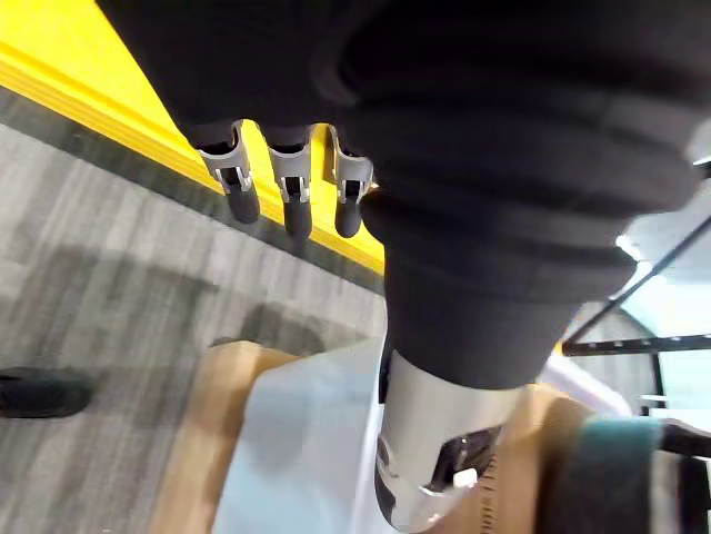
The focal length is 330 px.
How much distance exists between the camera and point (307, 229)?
0.630 feet

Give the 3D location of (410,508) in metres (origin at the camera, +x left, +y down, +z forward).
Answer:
(-0.015, 0.071, 0.103)

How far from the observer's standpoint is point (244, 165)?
0.14 meters

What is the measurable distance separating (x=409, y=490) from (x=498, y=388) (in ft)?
0.15

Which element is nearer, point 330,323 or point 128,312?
point 128,312

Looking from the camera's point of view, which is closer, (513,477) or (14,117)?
(513,477)

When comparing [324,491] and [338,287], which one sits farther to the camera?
[338,287]

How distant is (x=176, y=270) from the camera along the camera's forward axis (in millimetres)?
565

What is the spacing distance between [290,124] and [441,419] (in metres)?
0.08

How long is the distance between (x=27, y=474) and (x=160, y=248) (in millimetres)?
339

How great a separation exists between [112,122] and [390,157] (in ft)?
1.60

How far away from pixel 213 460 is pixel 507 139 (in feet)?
1.77

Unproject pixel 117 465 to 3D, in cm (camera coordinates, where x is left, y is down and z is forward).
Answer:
(34.2, 26.1, 47.0)

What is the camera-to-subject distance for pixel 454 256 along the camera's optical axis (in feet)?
0.20

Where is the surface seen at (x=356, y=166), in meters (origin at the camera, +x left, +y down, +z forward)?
(0.003, -0.047, 0.141)

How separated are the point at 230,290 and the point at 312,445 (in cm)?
39.4

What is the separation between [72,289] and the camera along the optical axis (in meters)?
0.48

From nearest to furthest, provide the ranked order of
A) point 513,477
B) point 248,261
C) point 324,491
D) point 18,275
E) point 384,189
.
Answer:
point 384,189 < point 513,477 < point 324,491 < point 18,275 < point 248,261

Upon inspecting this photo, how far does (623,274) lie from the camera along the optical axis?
0.06 meters

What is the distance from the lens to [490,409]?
0.08m

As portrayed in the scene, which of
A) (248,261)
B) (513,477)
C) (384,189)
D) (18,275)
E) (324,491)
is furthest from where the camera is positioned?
(248,261)

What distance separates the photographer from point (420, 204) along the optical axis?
6.3 centimetres

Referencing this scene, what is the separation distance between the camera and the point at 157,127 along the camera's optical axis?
15.85 inches
